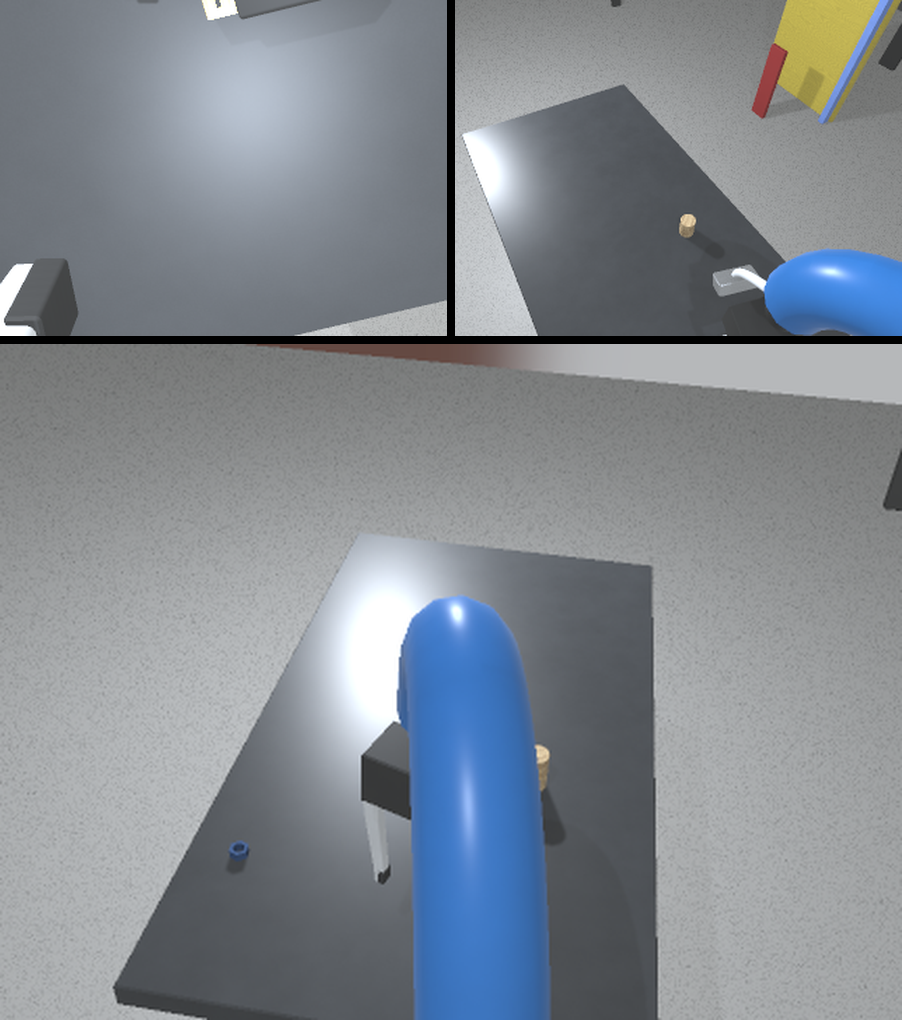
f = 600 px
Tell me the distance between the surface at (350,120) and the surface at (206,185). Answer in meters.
0.052 m
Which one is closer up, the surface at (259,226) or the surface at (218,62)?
the surface at (218,62)
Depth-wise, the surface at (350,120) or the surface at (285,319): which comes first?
the surface at (350,120)
